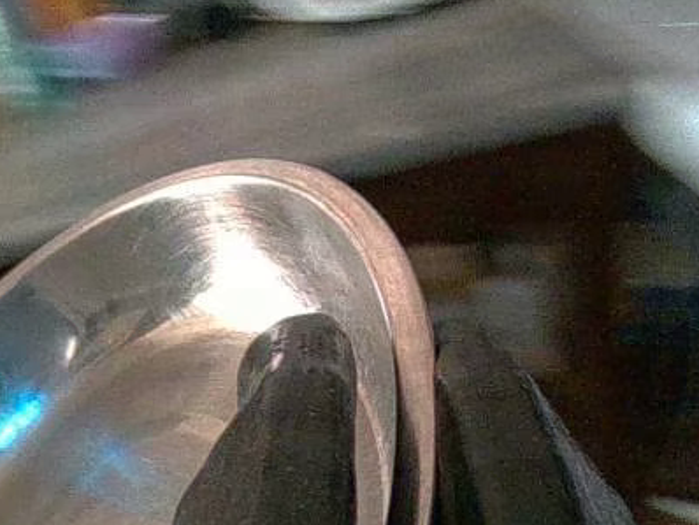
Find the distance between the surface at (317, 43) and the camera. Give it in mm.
766
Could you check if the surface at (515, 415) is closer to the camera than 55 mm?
No.
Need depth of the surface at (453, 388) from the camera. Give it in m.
0.078
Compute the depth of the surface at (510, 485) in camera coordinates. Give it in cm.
6.5
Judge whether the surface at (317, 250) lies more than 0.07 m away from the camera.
Yes.
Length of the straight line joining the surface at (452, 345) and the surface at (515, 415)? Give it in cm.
1.8
